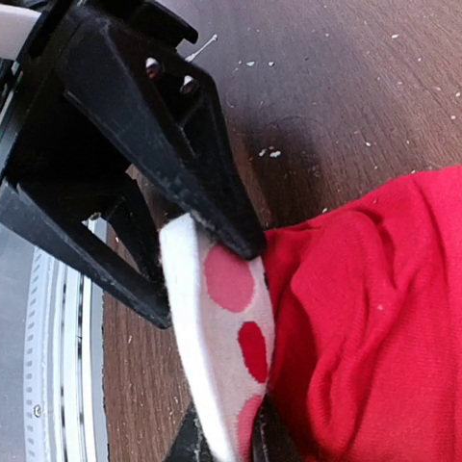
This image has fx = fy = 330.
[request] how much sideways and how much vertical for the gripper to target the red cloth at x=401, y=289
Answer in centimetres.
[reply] 4.1 centimetres right and 4.5 centimetres up should do it.
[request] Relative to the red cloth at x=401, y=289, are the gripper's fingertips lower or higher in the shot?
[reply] In the shot, the gripper's fingertips appear lower than the red cloth at x=401, y=289.
